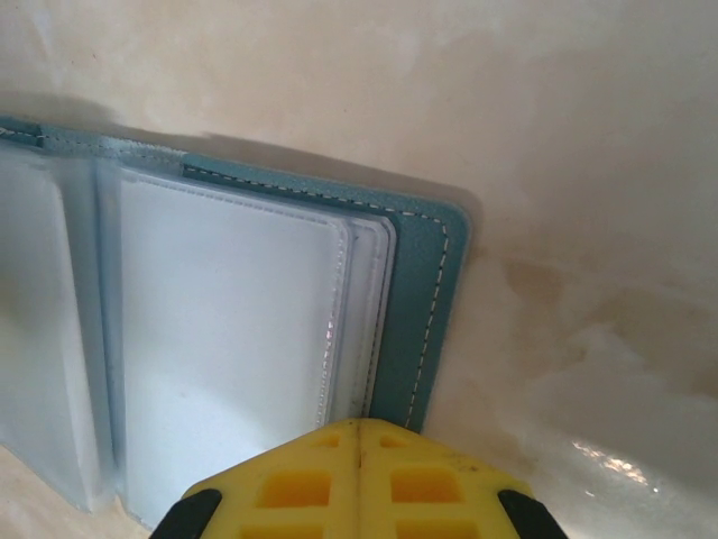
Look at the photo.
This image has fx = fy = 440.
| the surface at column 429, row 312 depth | 8.3 cm |
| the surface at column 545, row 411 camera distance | 8.2 cm |
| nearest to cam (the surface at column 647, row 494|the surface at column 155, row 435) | The surface at column 647, row 494 |
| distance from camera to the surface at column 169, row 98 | 9.2 cm |
